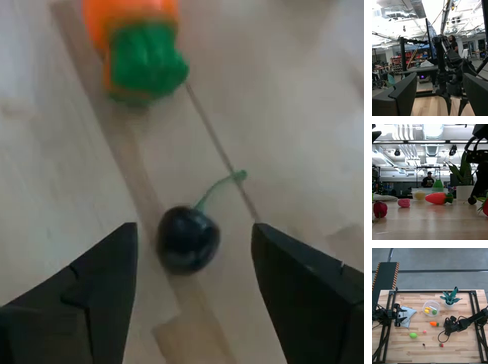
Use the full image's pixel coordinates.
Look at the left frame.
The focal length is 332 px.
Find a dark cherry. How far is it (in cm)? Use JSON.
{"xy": [187, 239], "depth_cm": 11.6}
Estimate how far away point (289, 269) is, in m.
0.08
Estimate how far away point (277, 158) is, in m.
0.15
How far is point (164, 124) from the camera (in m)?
0.15
